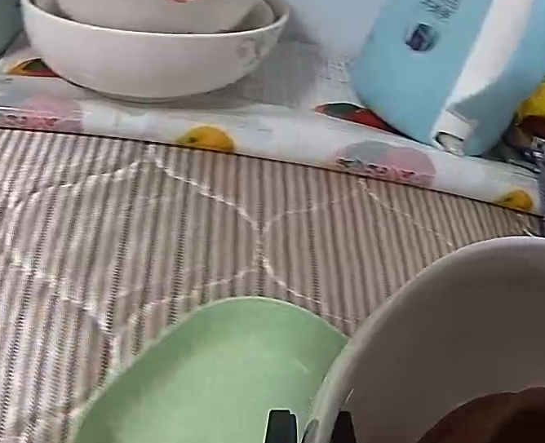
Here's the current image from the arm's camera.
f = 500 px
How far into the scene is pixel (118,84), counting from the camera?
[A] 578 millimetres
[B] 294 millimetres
[B] 294 millimetres
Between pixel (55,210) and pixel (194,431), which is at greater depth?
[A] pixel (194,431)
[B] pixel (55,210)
[B] pixel (55,210)
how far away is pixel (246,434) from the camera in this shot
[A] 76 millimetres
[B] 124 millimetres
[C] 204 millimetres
[C] 204 millimetres
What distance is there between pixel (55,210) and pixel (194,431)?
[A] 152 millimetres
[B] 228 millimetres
[A] 152 millimetres
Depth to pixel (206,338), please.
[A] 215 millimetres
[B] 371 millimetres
[A] 215 millimetres
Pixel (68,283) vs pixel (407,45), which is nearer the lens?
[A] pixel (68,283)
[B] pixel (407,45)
[A] pixel (68,283)
